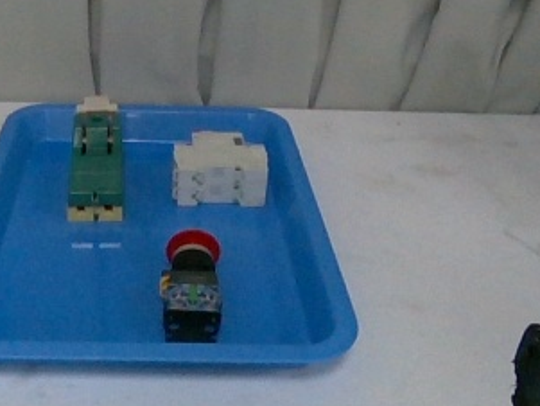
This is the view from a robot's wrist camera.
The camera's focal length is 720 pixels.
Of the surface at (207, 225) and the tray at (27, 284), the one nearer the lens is the tray at (27, 284).
